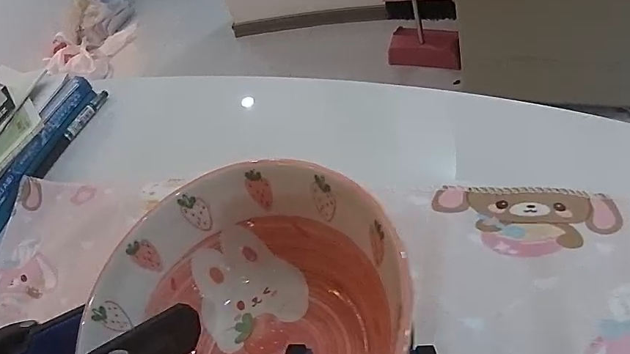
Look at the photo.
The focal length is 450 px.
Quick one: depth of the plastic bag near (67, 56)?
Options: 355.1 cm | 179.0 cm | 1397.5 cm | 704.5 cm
179.0 cm
